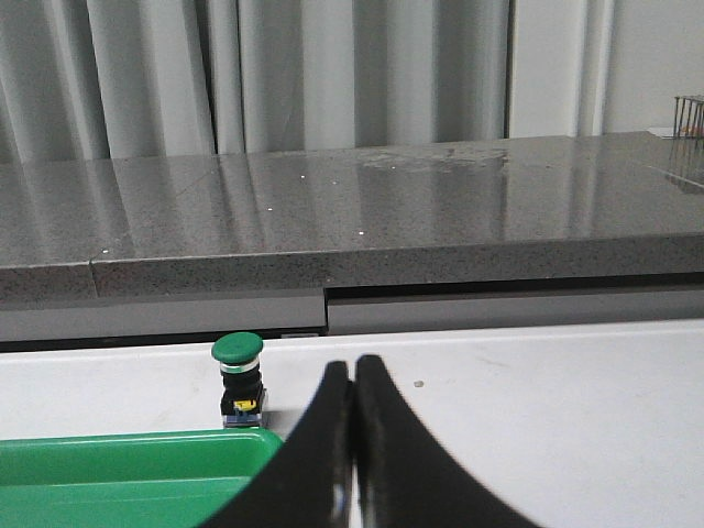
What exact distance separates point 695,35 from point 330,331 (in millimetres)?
959

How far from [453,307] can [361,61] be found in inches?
25.86

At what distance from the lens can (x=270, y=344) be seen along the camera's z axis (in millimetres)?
557

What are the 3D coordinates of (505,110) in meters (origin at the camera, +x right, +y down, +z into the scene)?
(0.322, -0.289, 1.118)

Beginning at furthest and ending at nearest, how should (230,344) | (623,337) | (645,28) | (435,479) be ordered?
(645,28) → (623,337) → (230,344) → (435,479)

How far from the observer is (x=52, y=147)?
1.135 metres

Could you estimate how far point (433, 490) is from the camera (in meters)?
0.068

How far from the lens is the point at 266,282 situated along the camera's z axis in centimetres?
53.6

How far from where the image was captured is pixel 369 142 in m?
1.131

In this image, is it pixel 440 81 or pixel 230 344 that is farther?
pixel 440 81

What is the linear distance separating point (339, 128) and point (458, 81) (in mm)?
256

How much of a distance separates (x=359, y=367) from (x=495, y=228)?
0.484 meters

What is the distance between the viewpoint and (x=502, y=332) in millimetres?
555

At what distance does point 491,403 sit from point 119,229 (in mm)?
455

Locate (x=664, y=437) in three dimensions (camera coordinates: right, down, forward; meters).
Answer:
(0.233, 0.137, 0.401)

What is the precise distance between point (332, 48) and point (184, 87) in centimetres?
29.9

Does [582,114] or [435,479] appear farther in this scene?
[582,114]

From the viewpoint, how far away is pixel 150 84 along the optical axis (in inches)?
43.11

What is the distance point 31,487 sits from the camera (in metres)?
0.384

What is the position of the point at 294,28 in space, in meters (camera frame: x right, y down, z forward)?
(-0.107, -0.439, 1.071)

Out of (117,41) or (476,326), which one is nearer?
(476,326)

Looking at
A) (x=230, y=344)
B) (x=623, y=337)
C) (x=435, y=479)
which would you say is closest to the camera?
(x=435, y=479)

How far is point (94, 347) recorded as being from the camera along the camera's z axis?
1.901 feet
